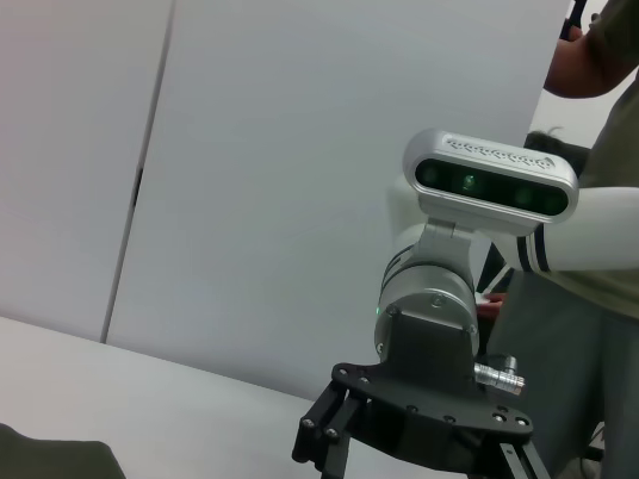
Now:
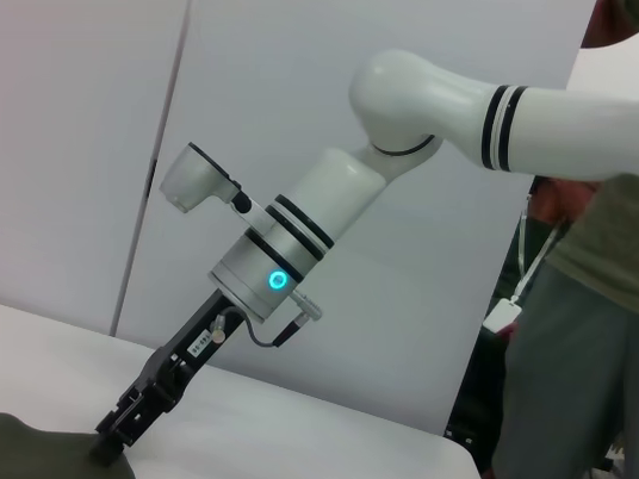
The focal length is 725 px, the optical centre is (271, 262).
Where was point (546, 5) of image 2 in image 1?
[519, 12]
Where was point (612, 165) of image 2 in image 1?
moved
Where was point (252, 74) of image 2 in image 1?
[234, 84]
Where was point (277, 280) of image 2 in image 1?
moved
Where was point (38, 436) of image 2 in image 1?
[31, 445]
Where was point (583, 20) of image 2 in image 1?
[555, 27]
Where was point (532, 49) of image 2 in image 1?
[506, 55]
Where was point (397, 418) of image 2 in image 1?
hidden
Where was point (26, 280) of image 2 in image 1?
[17, 289]
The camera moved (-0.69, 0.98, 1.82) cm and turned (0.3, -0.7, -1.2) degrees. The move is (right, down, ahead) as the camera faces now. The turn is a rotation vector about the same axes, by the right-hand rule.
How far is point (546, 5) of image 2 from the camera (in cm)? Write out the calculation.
Match in image 1: (519, 12)
Lens distortion: small
Without the rotation = (519, 12) rotated by (-0.3, 0.7, 1.2) degrees = (534, 21)
Parallax in y = 21 - 5 = 16 px
Pixels from centre = 21 - 262 = -241 px
Depth = (focal length × move down - pixels from centre × move ahead) / parallax = (725 × 0.98 - (-241) × 1.82) / 16 = (710.5 - (-438.62)) / 16 = 1149.12 / 16 = 71.8 cm
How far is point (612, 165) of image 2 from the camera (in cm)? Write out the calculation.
Match in image 1: it moved, so can't triangulate
Depth by eye ≈ 44.1 cm
